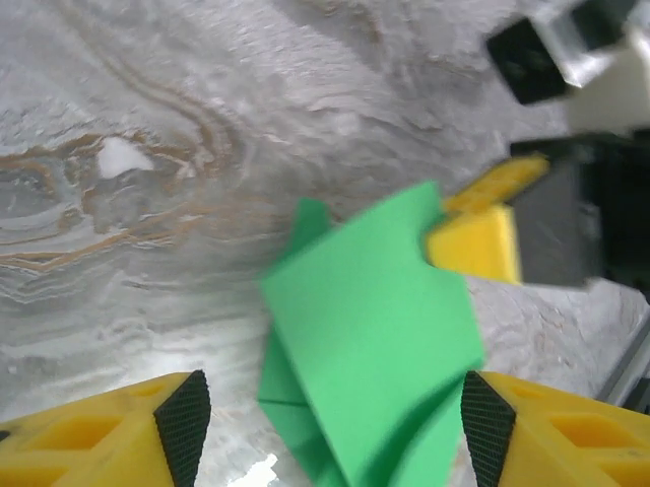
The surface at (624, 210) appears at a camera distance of 167 millimeters.
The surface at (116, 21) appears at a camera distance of 181 millimeters.
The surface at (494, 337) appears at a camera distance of 292 millimeters.
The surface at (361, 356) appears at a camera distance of 162 millimeters.
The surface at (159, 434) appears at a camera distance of 69 millimeters.
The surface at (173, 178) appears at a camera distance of 181 millimeters.
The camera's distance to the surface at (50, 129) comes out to 157 millimeters.
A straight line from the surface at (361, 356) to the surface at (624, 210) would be 127 millimeters long.
